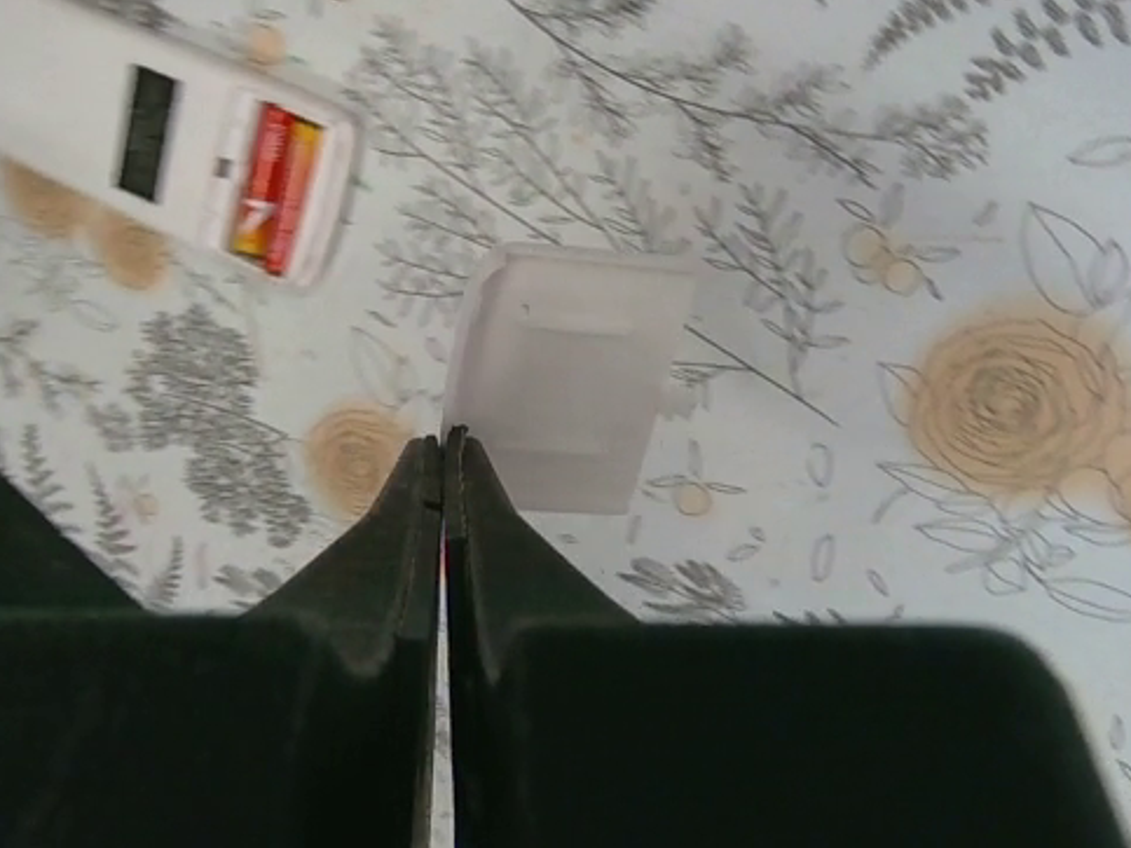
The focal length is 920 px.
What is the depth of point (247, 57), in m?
0.265
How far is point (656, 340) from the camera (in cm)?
14.0
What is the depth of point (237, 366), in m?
0.291
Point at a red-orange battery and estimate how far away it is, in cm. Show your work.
Pixel: (258, 212)
Opposite edges: (249, 256), (282, 108)
Apparent size = √((282 - 249)² + (256 - 108)²) = 152 px
Real size ≈ 4.3 cm
Distance from the camera = focal length · real size / apparent size = 920 · 4.3 / 152 = 26.0 cm
